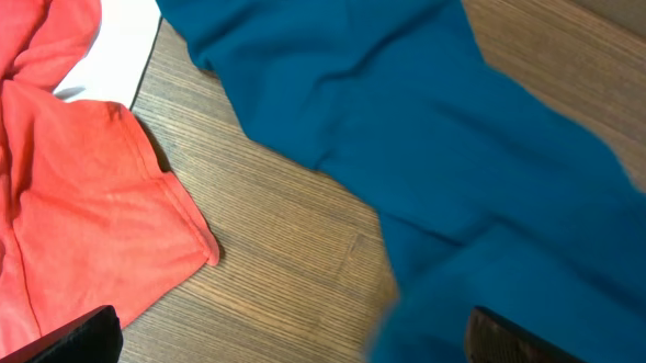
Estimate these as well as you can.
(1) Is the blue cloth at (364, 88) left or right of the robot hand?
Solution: Right
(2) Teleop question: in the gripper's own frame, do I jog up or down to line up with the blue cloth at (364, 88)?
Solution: Up
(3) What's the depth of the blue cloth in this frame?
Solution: Roughly 296 mm
